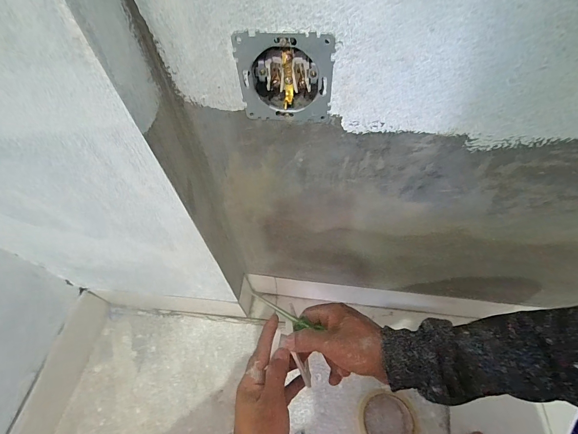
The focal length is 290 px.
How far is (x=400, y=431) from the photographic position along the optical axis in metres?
0.50

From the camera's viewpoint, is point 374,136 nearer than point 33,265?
Yes

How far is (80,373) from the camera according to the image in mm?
570

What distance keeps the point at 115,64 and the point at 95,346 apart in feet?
2.07

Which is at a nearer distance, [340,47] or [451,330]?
[340,47]

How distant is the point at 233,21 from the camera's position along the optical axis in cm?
19.1

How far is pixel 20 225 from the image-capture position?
1.143ft

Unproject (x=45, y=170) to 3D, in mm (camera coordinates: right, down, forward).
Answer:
(-211, -40, 251)

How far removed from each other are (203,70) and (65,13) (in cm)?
9.2

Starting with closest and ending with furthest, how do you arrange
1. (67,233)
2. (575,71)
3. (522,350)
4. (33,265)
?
(575,71) → (522,350) → (67,233) → (33,265)

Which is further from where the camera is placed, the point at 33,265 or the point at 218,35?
the point at 33,265

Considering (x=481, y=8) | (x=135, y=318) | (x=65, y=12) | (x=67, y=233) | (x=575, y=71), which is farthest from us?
(x=135, y=318)

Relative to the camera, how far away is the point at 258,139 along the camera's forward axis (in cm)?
27.5

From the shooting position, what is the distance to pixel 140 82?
20.2 cm

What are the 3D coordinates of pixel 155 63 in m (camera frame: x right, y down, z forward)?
(-0.100, -0.116, 0.219)

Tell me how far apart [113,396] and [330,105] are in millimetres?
644

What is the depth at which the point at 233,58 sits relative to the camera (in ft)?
0.69

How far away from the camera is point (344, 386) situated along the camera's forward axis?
54.6 cm

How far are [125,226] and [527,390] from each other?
419 mm

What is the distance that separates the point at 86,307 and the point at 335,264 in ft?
1.72

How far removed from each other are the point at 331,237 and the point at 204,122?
23.0cm

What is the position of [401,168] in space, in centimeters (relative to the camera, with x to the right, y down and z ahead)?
(11.0, -4.7, 28.3)

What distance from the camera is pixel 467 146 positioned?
9.83 inches
